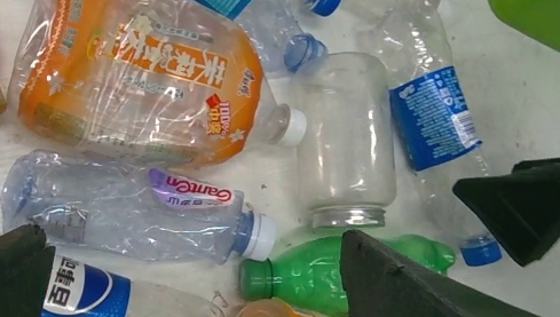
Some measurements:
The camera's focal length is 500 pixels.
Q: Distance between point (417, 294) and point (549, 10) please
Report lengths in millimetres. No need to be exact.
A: ~556 millimetres
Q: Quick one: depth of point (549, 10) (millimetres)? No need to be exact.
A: ~561 millimetres
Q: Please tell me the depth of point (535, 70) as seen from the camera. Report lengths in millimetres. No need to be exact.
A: ~600 millimetres
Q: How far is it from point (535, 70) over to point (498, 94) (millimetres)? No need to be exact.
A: ~74 millimetres
